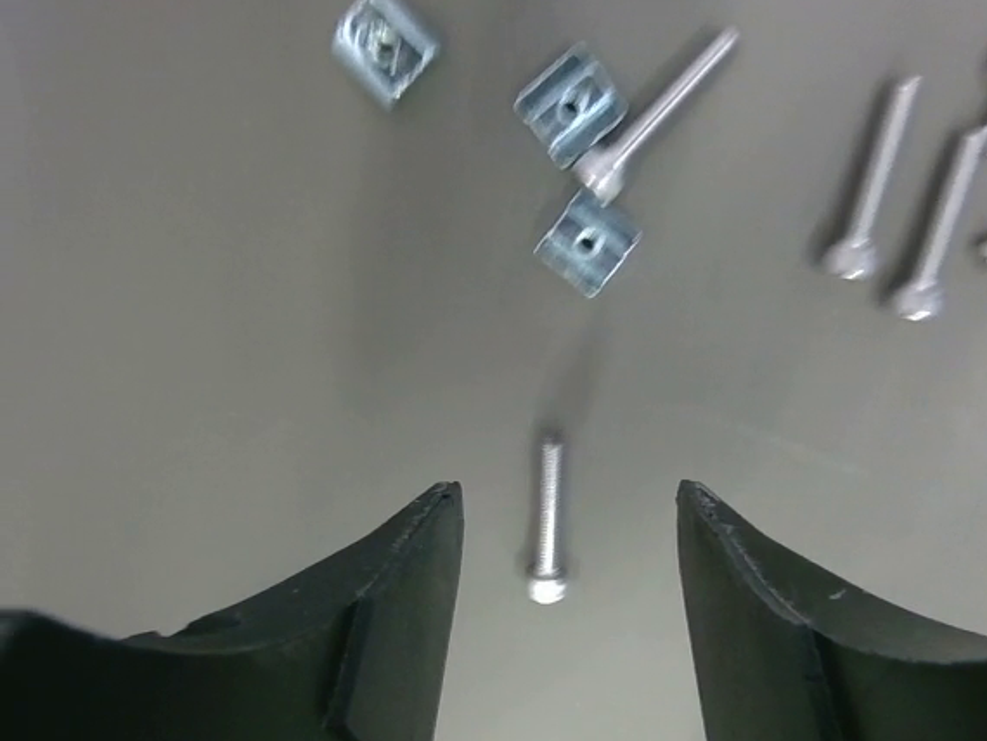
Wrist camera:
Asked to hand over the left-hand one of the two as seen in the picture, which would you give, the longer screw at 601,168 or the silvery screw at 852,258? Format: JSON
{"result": "the longer screw"}
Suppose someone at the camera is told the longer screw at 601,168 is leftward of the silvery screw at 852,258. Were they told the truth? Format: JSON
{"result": "yes"}
